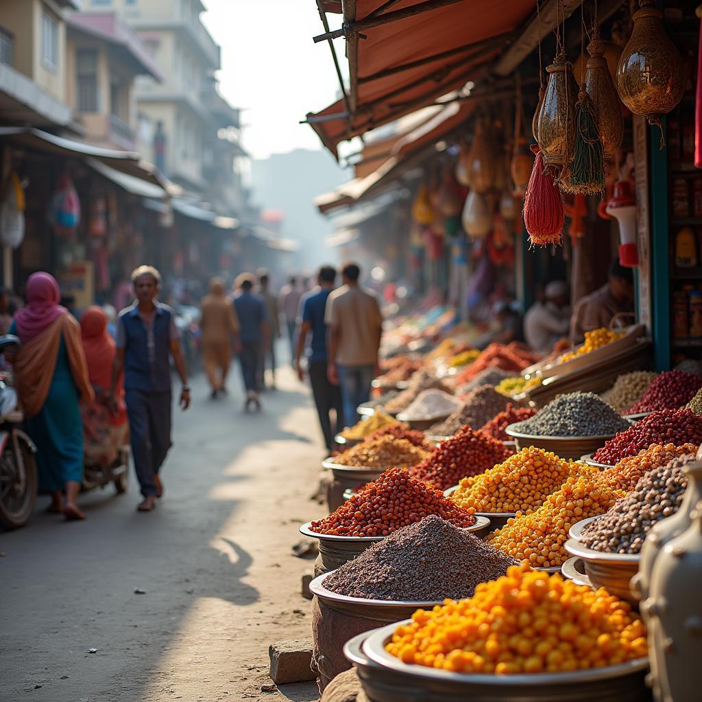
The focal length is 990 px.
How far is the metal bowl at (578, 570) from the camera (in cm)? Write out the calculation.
Opposite edges: (571, 557), (582, 585)
Actual size ≈ 9.9 cm
Size in pixels = √((582 − 571)² + (585 − 557)²) = 30 px
Depth = focal length × actual size / size in pixels = 990 × 9.9 / 30 = 326.7 cm
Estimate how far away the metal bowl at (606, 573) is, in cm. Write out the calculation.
Opposite edges: (565, 549), (638, 567)
Actual size ≈ 20.8 cm
Size in pixels = √((638 − 565)² + (567 − 549)²) = 75 px
Depth = focal length × actual size / size in pixels = 990 × 20.8 / 75 = 274.6 cm
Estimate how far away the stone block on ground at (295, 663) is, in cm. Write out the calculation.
Opposite edges: (269, 673), (316, 674)
Actual size ≈ 19.3 cm
Size in pixels = √((316 − 269)² + (674 − 673)²) = 47 px
Depth = focal length × actual size / size in pixels = 990 × 19.3 / 47 = 406.5 cm
